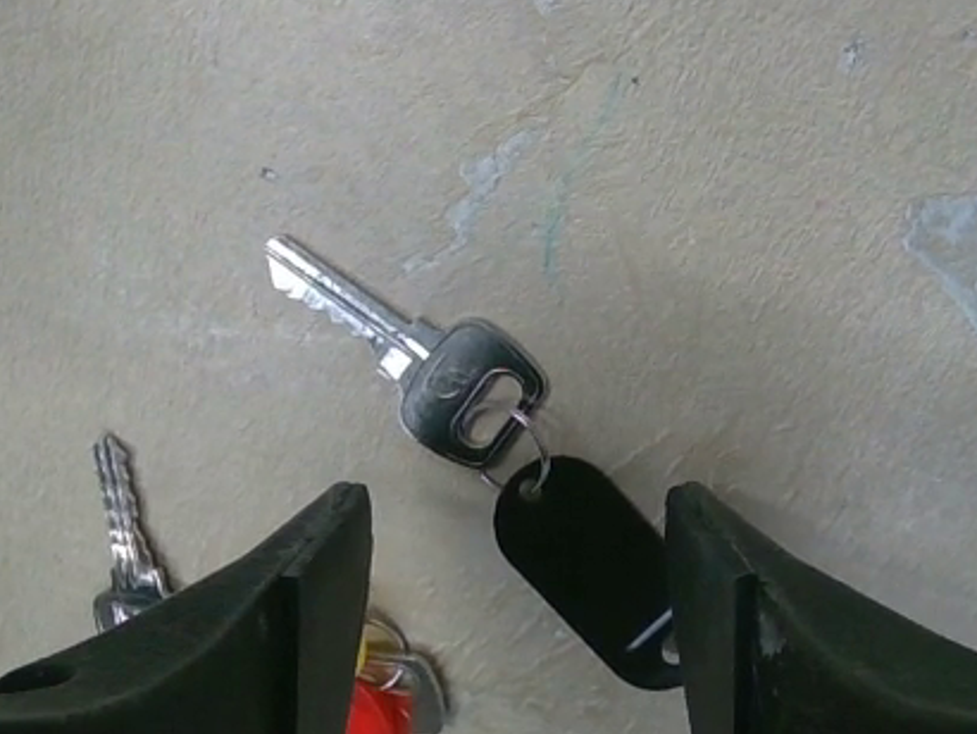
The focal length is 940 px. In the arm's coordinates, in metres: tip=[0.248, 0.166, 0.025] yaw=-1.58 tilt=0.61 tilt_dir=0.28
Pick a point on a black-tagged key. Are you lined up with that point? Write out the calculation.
Black-tagged key: at (580, 539)
Where the gripper would land, going straight down: (531, 471)
Offset right in the image: about 0.009 m
Offset up in the image: about -0.012 m
Image right, in the arm's axes = (cos(yaw), sin(yaw)) = (cos(-1.58), sin(-1.58)) = (-0.009, -1.000)
Image up, in the arm's axes = (-sin(yaw), cos(yaw)) = (1.000, -0.009)
Move = offset right * image right + offset up * image up = 0.009 * (-0.009, -1.000) + (-0.012) * (1.000, -0.009) = (-0.012, -0.009) m
New position = tip + move = (0.248, 0.166) + (-0.012, -0.009) = (0.236, 0.157) m
Length of the move = sqrt((-0.012)^2 + (-0.009)^2) = 0.015 m
Lined up (within 0.02 m)? 0.015 < 0.02, so yes
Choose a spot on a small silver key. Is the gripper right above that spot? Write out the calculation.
Small silver key: at (139, 582)
Where the gripper would land, going straight down: (531, 471)
Offset right in the image: about -0.081 m
Offset up in the image: about -0.031 m
Image right, in the arm's axes = (cos(yaw), sin(yaw)) = (cos(-1.58), sin(-1.58)) = (-0.009, -1.000)
Image up, in the arm's axes = (-sin(yaw), cos(yaw)) = (1.000, -0.009)
Move = offset right * image right + offset up * image up = -0.081 * (-0.009, -1.000) + (-0.031) * (1.000, -0.009) = (-0.030, 0.081) m
New position = tip + move = (0.248, 0.166) + (-0.030, 0.081) = (0.218, 0.247) m
Length of the move = sqrt((-0.030)^2 + 0.081^2) = 0.086 m
Lined up (within 0.02 m)? 0.086 >= 0.02, so no
